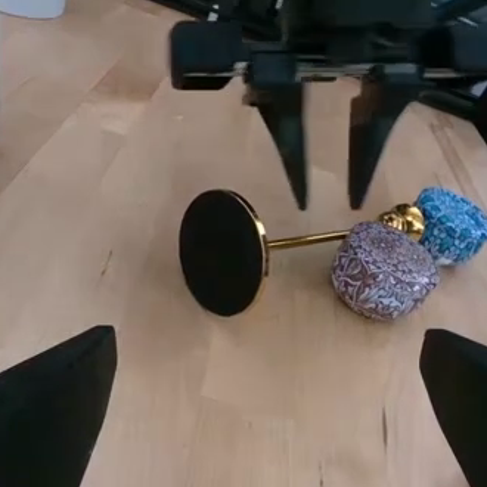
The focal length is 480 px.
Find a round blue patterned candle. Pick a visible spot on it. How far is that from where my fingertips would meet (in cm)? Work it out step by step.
Where the fingertips would meet: pixel (267, 348), depth ≈ 11.0 cm
Round blue patterned candle: pixel (459, 228), depth ≈ 36.4 cm
Forward = object depth − fingertip depth = 36.4 − 11.0 = 25.4 cm
Right of the fingertips ≈ 17.1 cm
Down from the fingertips ≈ -4.7 cm
Total distance = √(forward² + right² + down²) = √(25.4² + 17.1² + (-4.7)²) = 31.0 cm
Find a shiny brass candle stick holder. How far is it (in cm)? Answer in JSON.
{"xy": [226, 245], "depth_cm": 24.5}
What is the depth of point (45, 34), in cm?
47.1
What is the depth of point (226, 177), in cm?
38.1
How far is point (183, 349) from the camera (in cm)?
24.7
